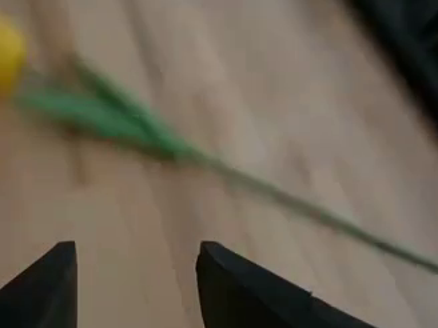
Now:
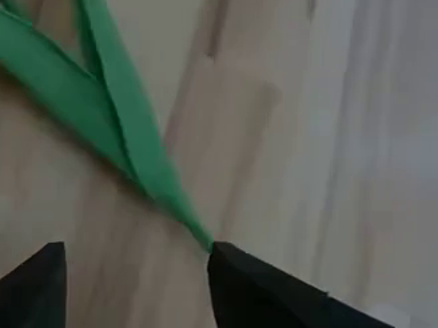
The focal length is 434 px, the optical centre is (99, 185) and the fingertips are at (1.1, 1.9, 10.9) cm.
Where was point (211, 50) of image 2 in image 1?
[157, 75]
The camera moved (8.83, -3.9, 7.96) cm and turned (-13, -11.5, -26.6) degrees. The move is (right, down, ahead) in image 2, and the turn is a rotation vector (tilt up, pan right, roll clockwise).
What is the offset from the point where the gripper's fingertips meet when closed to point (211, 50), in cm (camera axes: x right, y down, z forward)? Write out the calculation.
Match in image 1: (157, 75)
Lens distortion: small
Without the rotation = (157, 75) rotated by (13, 11.5, 26.6) degrees = (331, 21)
Disparity in x = 331 - 211 = 120 px
Pixels from centre = 331 - 99 = 232 px
Depth = (focal length × move right - pixels from centre × move ahead) / disparity = (434 × 8.83 - 232 × 7.96) / 120 = (3832.22 - 1846.72) / 120 = 1985.5 / 120 = 16.5 cm
Right of the camera = (x - centre x) × depth / focal length = (211 - 99) × 16.5 / 434 = 4.3 cm
Down from the camera = (y - centre y) × depth / focal length = (50 - 185) × 16.5 / 434 = -5.1 cm
Offset = (right, down, depth) - fingertips = (4.3, -5.1, 16.5) - (1.1, 1.9, 10.9) = (3.2, -7.0, 5.6) cm
Between the fingers? no
